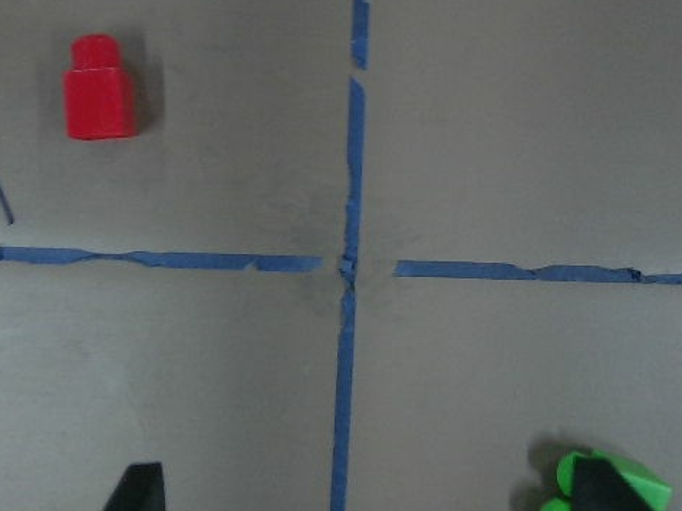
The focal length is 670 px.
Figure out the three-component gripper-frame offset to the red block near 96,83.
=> Left 132 mm / up 117 mm / forward 221 mm.
